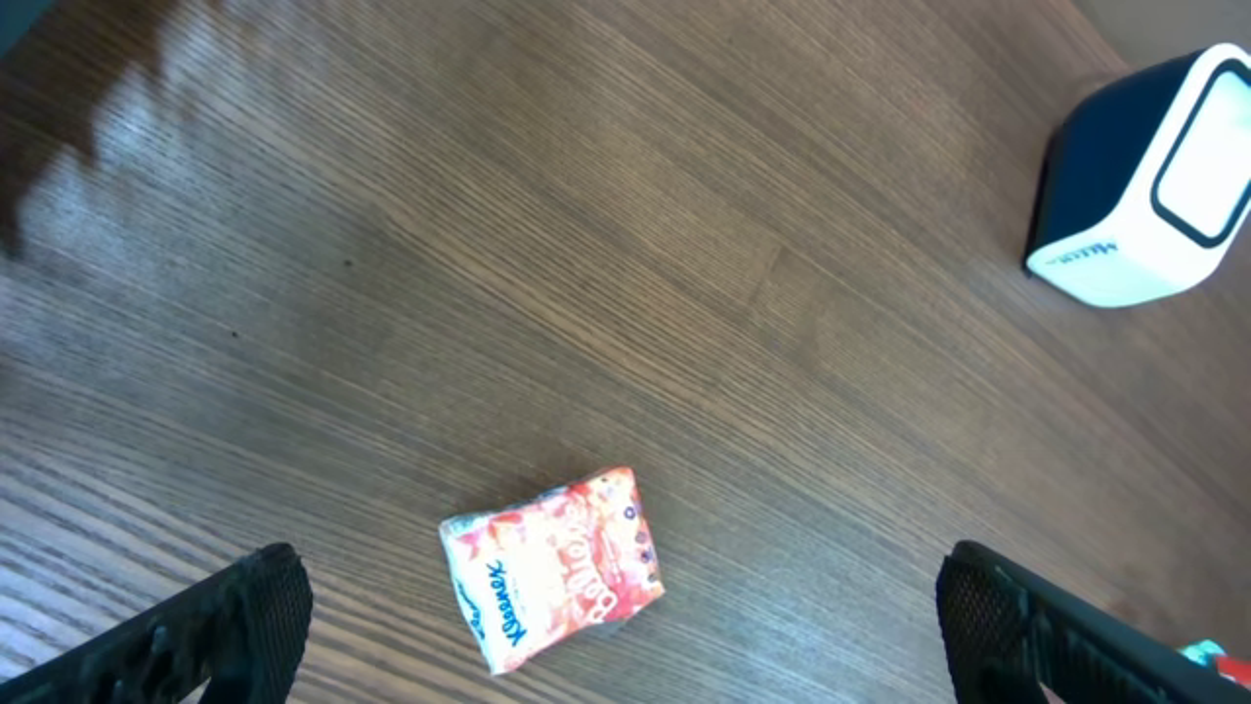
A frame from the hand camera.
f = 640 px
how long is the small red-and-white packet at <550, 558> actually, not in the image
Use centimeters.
Around 7.2 centimeters, longest side.
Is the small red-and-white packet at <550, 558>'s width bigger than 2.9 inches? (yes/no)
No
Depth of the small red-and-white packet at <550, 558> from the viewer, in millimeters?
About 224 millimeters.
